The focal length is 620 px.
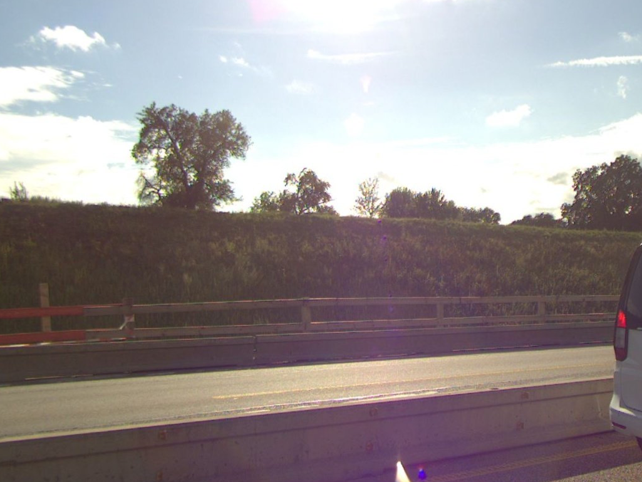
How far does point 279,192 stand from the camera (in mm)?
65326

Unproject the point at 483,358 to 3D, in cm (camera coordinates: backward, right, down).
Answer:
(-1062, 289, 200)

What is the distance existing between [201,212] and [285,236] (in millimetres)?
6987

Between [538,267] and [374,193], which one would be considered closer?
[538,267]

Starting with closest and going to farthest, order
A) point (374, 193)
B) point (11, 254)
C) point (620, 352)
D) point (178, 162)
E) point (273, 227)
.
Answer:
point (620, 352), point (11, 254), point (273, 227), point (178, 162), point (374, 193)

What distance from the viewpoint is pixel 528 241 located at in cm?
6387

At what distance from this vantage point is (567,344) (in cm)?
394

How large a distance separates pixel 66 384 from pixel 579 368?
7.28 m

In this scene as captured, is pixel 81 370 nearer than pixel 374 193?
Yes

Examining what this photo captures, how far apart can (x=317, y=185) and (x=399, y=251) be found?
53.3 feet

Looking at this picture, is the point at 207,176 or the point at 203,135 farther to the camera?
the point at 207,176

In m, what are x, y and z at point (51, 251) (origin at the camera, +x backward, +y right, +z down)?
(-42.59, -17.48, 0.68)

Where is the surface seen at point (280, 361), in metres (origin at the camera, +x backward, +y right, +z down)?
(-11.01, -0.69, 2.07)

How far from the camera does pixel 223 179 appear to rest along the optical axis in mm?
74721

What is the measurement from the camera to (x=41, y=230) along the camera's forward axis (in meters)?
44.6

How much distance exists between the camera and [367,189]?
246ft

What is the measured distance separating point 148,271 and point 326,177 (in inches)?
1210

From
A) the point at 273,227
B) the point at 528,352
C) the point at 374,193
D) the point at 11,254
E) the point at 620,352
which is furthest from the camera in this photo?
the point at 374,193

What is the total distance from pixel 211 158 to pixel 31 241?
3192 centimetres

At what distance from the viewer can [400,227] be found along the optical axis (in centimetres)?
5784

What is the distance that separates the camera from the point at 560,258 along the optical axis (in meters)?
62.9

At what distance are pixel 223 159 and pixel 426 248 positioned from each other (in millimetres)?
27757

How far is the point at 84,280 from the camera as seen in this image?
40389 mm
